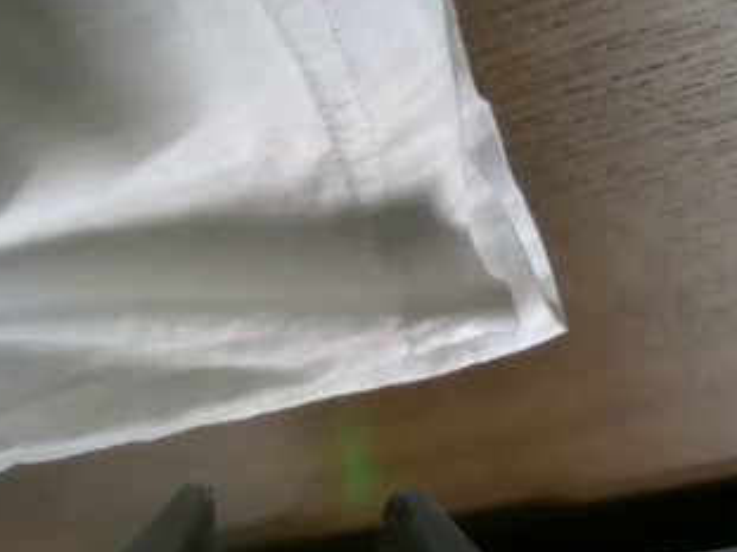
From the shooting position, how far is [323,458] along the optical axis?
0.791 feet

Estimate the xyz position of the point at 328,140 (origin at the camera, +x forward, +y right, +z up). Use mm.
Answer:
(127, -7, 22)

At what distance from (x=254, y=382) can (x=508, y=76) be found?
8.8 centimetres

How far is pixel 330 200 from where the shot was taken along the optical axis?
5.40 inches

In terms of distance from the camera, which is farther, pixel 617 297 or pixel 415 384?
pixel 415 384

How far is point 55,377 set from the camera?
0.175 metres

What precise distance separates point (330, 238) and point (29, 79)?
59 millimetres

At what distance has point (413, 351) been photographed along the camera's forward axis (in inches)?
6.49

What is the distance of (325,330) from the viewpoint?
6.15 inches

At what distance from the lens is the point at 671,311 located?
18.6 cm

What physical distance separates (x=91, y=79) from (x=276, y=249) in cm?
4.8

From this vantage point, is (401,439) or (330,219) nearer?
(330,219)

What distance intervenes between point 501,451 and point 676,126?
130mm

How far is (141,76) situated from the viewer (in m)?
0.112

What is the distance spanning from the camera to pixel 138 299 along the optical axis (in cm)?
14.7

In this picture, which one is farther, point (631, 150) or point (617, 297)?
point (617, 297)

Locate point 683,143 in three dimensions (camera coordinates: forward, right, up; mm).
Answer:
(143, 56, 24)

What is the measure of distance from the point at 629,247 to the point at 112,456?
0.163 meters

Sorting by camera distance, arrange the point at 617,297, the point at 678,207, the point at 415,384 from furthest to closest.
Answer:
the point at 415,384 → the point at 617,297 → the point at 678,207

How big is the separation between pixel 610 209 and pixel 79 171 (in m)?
0.101

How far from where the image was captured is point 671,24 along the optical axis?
12.2 cm

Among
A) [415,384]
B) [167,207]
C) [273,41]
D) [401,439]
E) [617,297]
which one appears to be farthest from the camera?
[401,439]

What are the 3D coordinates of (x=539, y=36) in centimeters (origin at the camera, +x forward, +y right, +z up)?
(12.2, 2.7, 3.8)
